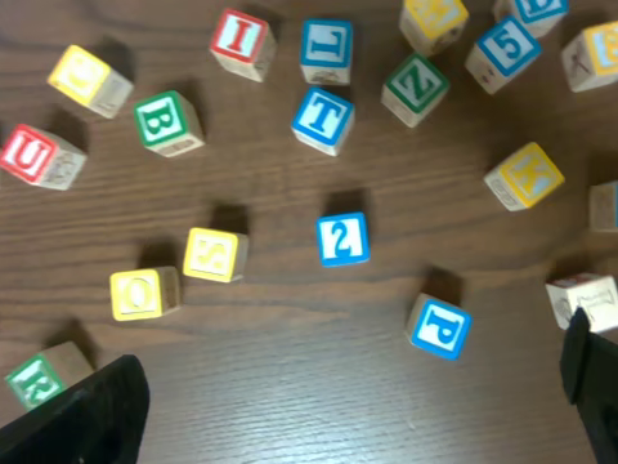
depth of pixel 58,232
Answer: 30.8 centimetres.
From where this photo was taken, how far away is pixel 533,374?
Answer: 27.0 centimetres.
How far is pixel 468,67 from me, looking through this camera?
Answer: 28.1 centimetres.
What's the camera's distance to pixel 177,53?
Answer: 30.3 centimetres.
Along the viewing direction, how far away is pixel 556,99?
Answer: 27.5 centimetres.
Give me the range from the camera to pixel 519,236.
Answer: 27.4 centimetres.
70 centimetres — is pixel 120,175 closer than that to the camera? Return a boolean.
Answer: True
